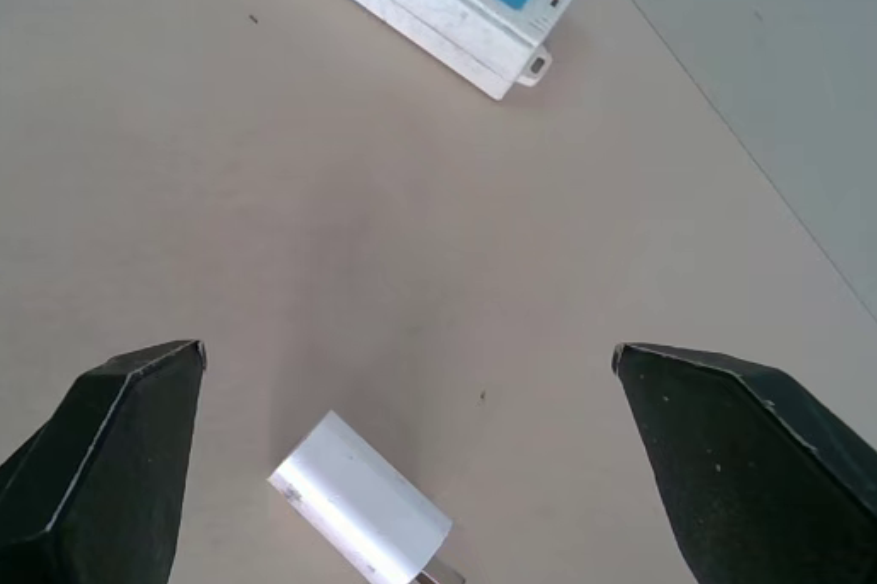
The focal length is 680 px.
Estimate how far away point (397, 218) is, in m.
0.254
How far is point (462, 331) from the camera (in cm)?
24.6
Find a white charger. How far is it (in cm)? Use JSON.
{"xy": [375, 518], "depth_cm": 17.9}
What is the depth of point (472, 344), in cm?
24.5
